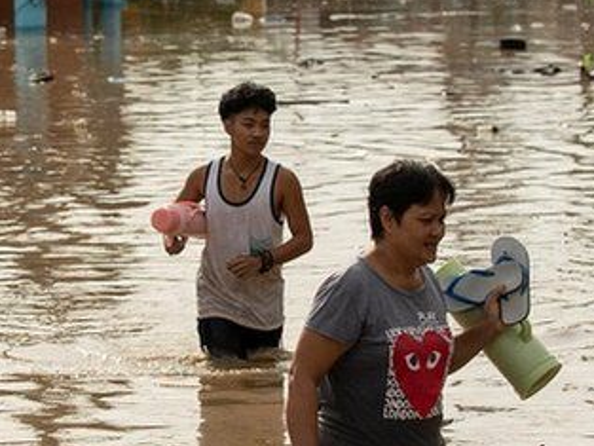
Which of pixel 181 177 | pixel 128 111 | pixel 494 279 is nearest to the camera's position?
pixel 494 279

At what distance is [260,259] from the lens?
10.7 m

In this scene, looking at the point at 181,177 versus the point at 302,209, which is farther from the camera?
the point at 181,177

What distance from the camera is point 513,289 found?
7.07 m

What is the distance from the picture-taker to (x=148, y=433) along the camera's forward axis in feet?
33.3

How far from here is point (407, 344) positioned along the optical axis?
6818mm

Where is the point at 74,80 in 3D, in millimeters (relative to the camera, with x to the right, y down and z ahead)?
(-2369, -1519, 28216)

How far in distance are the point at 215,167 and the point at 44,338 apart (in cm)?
190

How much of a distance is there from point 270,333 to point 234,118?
1174 mm

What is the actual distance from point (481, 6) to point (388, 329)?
3642 centimetres

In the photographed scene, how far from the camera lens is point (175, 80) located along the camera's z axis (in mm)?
28134

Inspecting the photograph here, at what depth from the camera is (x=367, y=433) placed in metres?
6.87

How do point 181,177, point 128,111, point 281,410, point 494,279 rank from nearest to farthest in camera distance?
1. point 494,279
2. point 281,410
3. point 181,177
4. point 128,111

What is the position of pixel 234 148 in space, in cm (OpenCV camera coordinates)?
(-26, -30, 1082)

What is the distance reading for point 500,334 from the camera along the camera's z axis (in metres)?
7.20

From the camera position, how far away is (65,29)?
3737 cm

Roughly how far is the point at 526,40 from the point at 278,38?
3.54 m

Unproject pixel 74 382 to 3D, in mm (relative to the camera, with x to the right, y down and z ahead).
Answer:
(-949, 681, 11330)

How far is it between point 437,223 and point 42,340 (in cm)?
582

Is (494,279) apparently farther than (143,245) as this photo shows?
No

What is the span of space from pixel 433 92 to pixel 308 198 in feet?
29.2

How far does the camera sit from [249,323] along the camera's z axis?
1119 centimetres

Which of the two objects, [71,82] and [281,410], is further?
[71,82]
